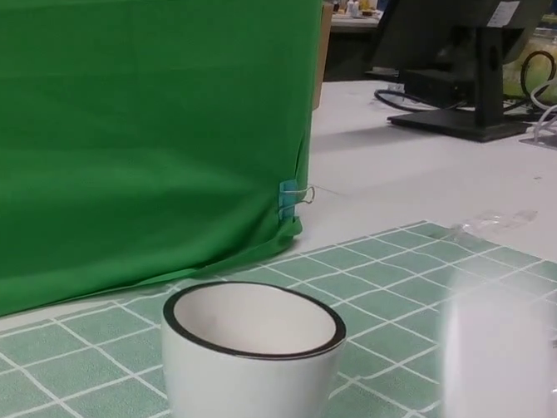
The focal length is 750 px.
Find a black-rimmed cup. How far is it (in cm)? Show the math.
Position in the image: (251, 335)
Edge pixels: (166, 386), (331, 386)
Apparent size = 331 - 166 = 165 px
Actual size ≈ 6.8 cm
Depth = focal length · actual size / apparent size = 750 · 6.8 / 165 = 30.9 cm
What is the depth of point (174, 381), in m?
0.31
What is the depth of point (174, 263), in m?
0.55
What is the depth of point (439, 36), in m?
1.13
